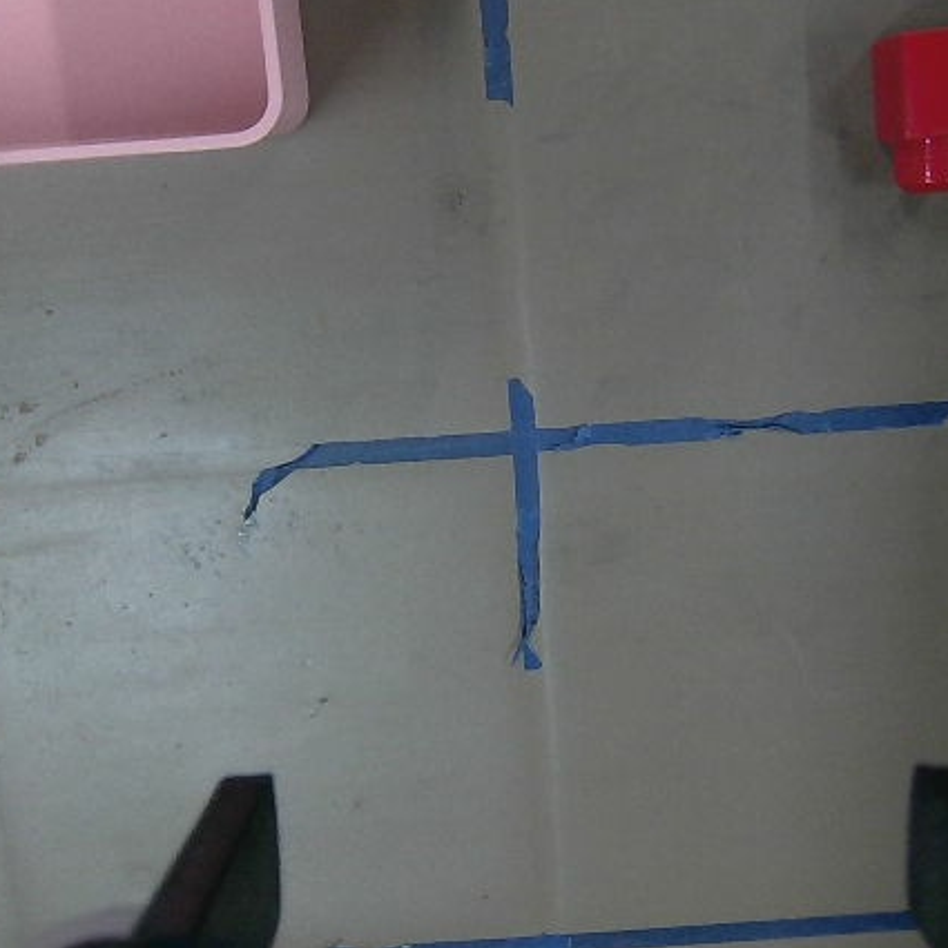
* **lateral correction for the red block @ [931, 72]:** Right
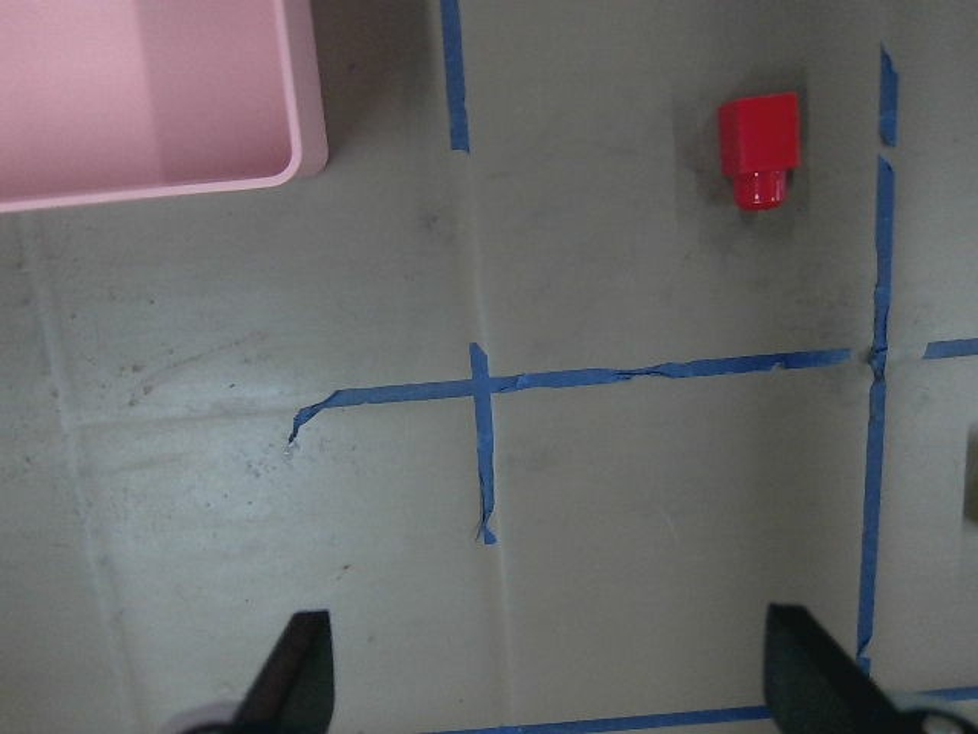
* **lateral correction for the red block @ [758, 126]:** Right
